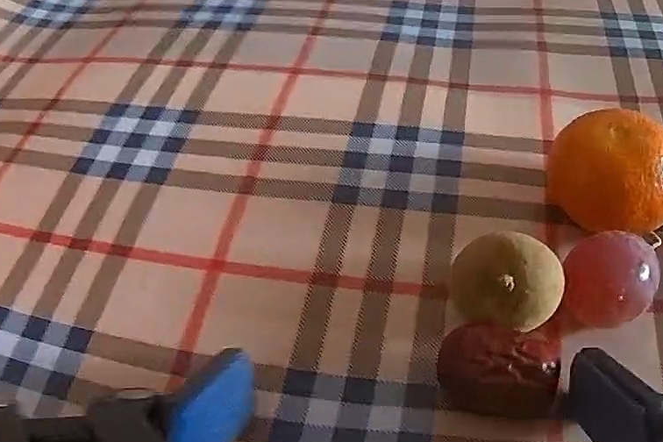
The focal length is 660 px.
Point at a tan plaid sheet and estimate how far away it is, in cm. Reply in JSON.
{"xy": [175, 89], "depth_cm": 24.7}
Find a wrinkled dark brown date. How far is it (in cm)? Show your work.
Position in the image: (492, 370)
Edges: (493, 415), (503, 328)
Size in the image = √((503 - 493)² + (415 - 328)²) = 88 px
Real size ≈ 2.2 cm
Depth = focal length · real size / size in the image = 660 · 2.2 / 88 = 16.5 cm
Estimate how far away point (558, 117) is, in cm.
24.1
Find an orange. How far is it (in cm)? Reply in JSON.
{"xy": [614, 165], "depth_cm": 18.2}
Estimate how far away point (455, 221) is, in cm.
20.3
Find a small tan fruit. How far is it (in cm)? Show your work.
Position in the image: (506, 279)
Edges: (451, 268), (563, 291)
Size in the image = √((563 - 451)² + (291 - 268)²) = 114 px
Real size ≈ 2.9 cm
Depth = focal length · real size / size in the image = 660 · 2.9 / 114 = 16.8 cm
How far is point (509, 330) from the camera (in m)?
0.16
